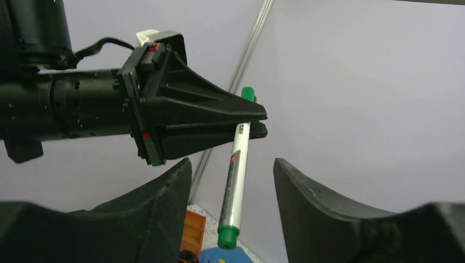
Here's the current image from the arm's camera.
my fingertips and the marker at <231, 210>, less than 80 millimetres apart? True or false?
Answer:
True
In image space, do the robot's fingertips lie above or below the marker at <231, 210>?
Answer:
Above
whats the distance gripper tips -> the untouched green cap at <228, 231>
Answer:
55 millimetres
